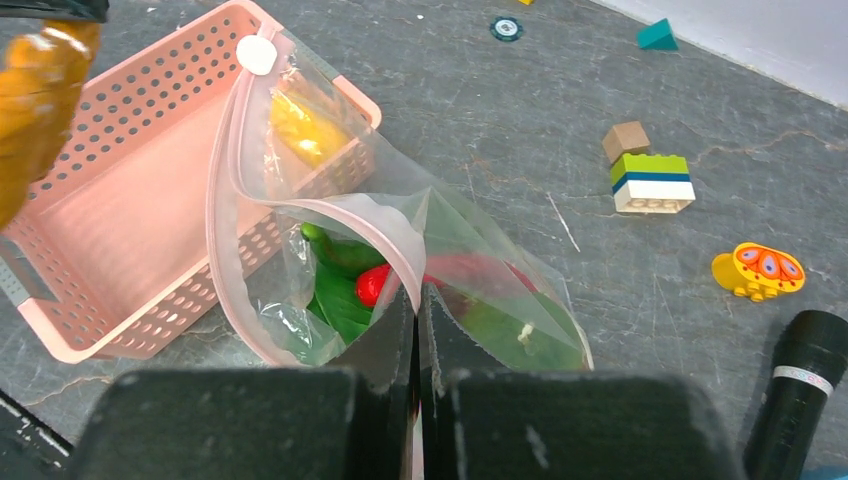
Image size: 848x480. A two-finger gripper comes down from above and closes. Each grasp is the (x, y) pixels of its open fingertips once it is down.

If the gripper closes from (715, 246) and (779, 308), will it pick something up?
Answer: Yes

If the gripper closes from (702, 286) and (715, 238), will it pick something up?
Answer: No

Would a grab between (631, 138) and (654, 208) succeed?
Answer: No

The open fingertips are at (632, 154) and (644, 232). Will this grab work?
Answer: No

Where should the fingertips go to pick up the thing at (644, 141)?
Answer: [[603, 163], [674, 221]]

